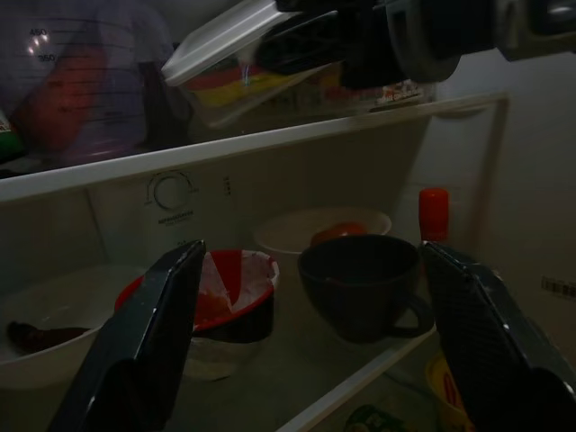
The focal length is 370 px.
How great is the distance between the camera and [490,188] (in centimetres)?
36.3

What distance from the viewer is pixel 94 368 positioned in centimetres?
6.2

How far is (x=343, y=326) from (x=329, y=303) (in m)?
0.022

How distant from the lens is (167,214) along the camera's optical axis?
0.451 m

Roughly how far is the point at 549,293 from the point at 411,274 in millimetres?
174

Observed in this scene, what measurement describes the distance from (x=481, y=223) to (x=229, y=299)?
26.5 centimetres

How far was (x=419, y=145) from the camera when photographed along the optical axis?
0.416 metres

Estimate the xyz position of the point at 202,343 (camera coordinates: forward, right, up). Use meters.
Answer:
(0.223, -0.054, -0.080)

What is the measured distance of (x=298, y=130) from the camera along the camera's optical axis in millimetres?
173

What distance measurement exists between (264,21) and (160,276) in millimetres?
163

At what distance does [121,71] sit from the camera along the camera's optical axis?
0.726ft

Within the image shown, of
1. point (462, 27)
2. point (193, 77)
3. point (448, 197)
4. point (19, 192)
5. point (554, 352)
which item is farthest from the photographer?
point (448, 197)

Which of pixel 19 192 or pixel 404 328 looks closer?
pixel 19 192

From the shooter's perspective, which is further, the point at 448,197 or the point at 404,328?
the point at 448,197

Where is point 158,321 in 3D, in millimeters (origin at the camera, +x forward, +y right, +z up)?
(71, -26, -21)

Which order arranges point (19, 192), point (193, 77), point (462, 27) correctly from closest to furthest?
point (19, 192)
point (462, 27)
point (193, 77)

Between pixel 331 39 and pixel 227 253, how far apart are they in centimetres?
21.9

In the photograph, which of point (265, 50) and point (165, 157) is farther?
point (265, 50)

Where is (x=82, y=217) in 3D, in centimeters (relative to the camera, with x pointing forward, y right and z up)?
(39.2, -22.4, -0.6)

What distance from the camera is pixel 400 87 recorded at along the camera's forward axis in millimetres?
329

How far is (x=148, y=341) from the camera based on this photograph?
67 mm

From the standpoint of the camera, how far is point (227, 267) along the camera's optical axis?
0.338 meters

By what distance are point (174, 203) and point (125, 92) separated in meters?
0.242
